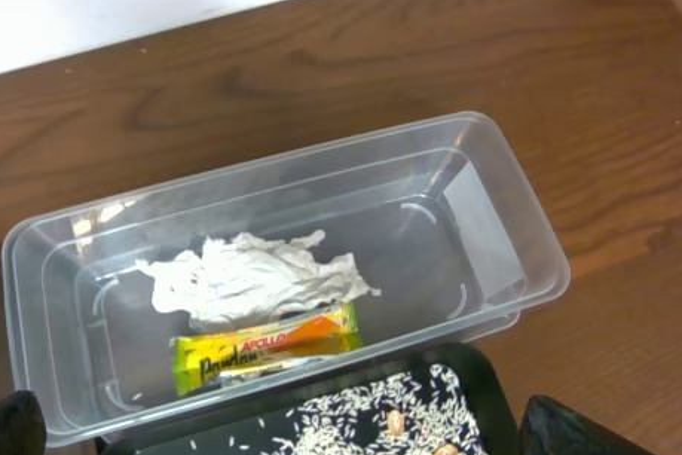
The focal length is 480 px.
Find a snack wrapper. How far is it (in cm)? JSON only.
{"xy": [247, 353], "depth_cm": 34.0}
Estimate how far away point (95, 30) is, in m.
0.446
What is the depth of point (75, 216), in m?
0.294
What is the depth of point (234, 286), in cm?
36.3
